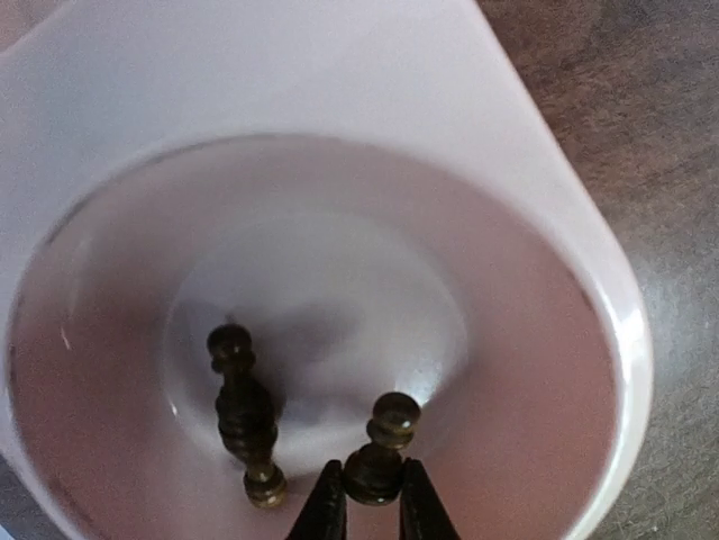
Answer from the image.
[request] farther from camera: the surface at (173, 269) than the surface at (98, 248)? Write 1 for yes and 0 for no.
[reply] 1
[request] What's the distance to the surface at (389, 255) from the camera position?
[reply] 8.9 centimeters.
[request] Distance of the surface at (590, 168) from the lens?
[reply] 9.2 centimeters.
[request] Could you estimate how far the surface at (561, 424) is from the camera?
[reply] 7.0 centimeters.
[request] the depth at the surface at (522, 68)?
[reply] 8.4 centimeters.
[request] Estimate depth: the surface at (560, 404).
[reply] 7.0 centimeters.
